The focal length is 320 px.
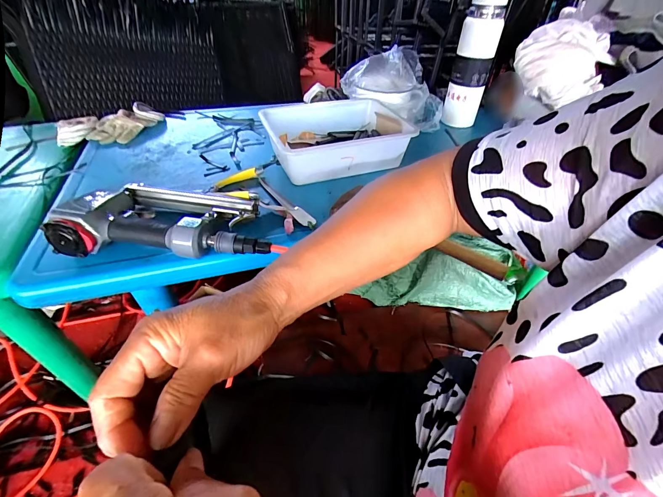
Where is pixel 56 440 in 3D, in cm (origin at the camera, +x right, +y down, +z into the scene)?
(-60.4, 42.2, 71.0)

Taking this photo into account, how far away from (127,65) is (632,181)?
162.2cm

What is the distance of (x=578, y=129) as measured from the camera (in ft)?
0.63

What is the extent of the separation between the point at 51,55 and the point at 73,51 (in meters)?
0.07

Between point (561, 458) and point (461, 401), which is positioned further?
point (461, 401)

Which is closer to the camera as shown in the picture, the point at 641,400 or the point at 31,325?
the point at 641,400

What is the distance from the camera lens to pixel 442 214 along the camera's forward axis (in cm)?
26.8

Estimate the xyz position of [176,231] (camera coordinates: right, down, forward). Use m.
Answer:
(-0.204, -0.022, 0.426)

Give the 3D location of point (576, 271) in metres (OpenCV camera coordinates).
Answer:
(0.145, 0.014, 0.192)

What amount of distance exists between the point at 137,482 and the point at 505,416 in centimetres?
18.8

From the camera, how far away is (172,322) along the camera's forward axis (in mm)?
181

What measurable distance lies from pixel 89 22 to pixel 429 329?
1.60 meters

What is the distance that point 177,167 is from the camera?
2.157 ft

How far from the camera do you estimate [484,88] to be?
760 mm

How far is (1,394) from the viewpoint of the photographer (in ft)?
2.67

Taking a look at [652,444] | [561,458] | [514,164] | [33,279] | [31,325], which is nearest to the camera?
[652,444]

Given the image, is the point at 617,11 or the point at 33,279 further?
the point at 617,11

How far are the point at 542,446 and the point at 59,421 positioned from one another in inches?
38.11

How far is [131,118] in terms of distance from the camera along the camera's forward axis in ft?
2.50

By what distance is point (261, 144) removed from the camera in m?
0.74

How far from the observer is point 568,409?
0.16 m

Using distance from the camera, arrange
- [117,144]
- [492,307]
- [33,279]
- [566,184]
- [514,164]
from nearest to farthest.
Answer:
1. [566,184]
2. [514,164]
3. [33,279]
4. [117,144]
5. [492,307]

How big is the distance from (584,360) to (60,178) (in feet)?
2.71
